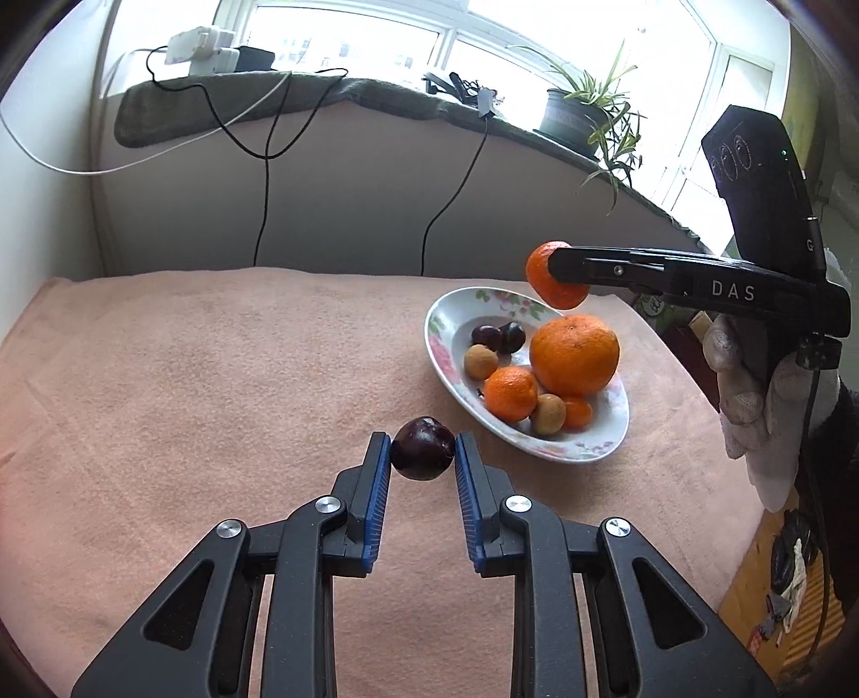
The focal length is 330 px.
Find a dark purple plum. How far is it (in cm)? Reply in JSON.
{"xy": [422, 448], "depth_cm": 11.1}
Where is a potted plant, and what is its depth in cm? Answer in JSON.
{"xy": [579, 111], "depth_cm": 41.5}
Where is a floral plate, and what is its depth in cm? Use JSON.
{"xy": [440, 321], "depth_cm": 24.9}
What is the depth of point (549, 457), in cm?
17.4
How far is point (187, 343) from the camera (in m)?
0.194
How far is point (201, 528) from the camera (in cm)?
12.0
